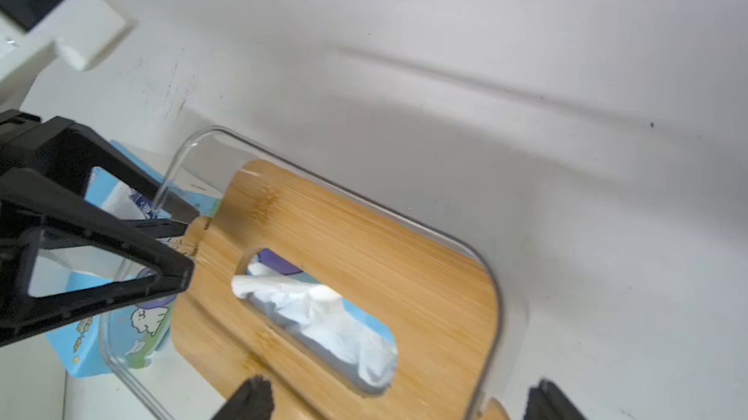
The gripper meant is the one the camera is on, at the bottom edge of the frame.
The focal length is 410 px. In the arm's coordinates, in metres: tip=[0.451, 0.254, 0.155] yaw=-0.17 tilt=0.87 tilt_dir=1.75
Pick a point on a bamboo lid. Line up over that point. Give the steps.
Bamboo lid: at (371, 250)
Spot straight below the gripper: (455, 374)
Error right in the image ≈ -0.036 m
Error up in the image ≈ 0.046 m
Image right, in the arm's axes = (cos(yaw), sin(yaw)) = (cos(-0.17), sin(-0.17)) = (0.986, -0.169)
Image up, in the arm's axes = (-sin(yaw), cos(yaw)) = (0.169, 0.986)
Move = error right * image right + error up * image up = -0.036 * (0.986, -0.169) + 0.046 * (0.169, 0.986) = (-0.028, 0.051) m
Goal = tip + move = (0.451, 0.254) + (-0.028, 0.051) = (0.423, 0.305) m
Length of the move = sqrt((-0.028)^2 + 0.051^2) = 0.058 m
Lined up already (within 0.02 m)? 0.058 >= 0.02, so no
